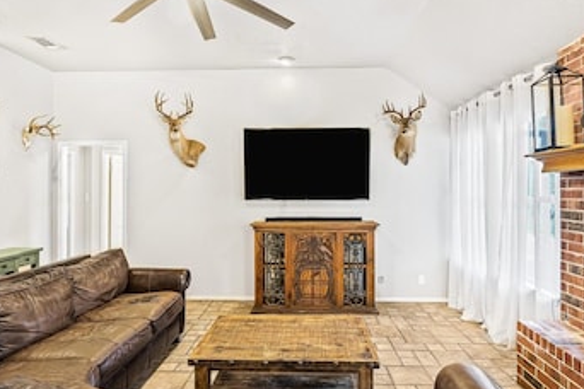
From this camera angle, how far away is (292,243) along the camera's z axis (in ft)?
16.0

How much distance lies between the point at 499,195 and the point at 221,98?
10.3 ft

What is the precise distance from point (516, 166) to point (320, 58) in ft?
7.32

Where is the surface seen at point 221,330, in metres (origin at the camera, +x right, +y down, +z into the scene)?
(-0.46, 0.87, 2.93)

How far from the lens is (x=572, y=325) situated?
10.1 feet

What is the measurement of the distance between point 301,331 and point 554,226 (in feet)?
6.83

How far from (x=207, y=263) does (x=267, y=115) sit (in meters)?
1.88

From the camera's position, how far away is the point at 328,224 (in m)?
4.86

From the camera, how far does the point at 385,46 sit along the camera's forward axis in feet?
14.7

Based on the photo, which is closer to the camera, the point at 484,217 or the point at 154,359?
the point at 154,359

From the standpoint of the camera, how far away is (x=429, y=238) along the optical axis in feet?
17.6

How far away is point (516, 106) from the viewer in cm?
375

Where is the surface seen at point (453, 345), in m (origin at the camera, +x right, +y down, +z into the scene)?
(1.34, 1.26, 3.95)

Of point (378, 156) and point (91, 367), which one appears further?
point (378, 156)

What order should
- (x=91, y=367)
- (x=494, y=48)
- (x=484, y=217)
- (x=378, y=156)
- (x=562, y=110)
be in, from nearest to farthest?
(x=91, y=367), (x=562, y=110), (x=494, y=48), (x=484, y=217), (x=378, y=156)

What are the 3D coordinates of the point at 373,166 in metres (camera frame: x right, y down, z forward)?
(0.91, -0.33, 5.32)

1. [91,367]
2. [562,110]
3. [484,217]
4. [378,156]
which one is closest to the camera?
[91,367]

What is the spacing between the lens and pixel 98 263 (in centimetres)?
362

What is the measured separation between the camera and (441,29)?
3.67 metres

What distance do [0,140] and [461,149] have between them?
185 inches

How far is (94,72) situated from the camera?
536 cm

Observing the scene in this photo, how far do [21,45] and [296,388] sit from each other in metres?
4.07

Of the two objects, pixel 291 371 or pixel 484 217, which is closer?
pixel 291 371
